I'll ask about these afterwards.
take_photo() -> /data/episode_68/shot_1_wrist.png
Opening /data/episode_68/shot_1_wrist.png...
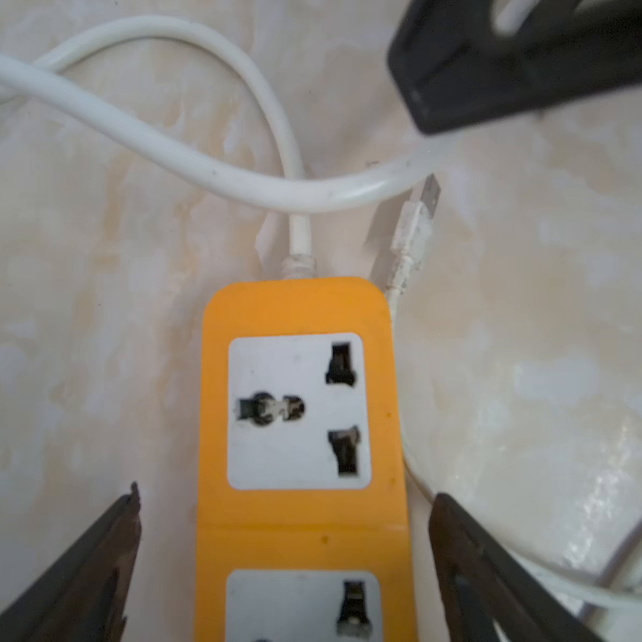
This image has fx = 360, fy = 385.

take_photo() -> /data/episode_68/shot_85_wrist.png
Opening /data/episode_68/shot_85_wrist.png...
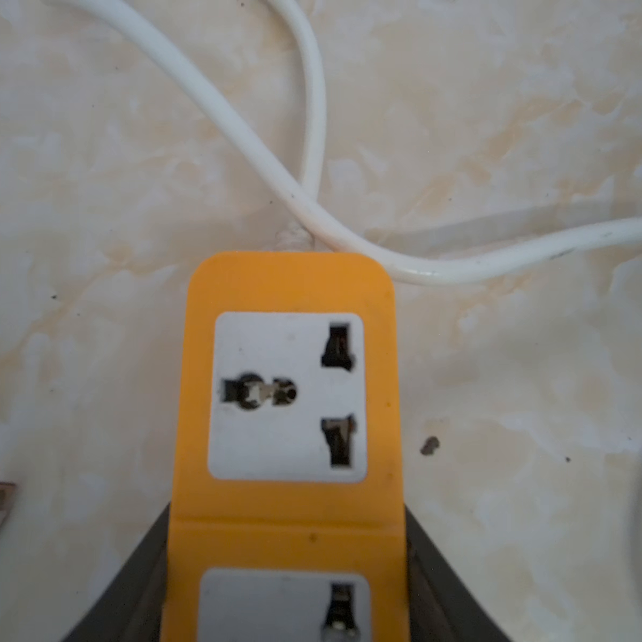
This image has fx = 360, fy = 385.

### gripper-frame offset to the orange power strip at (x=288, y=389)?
Right: 0 mm; up: 43 mm; back: 4 mm.

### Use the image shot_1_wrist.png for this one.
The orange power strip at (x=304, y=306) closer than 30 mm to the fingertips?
No.

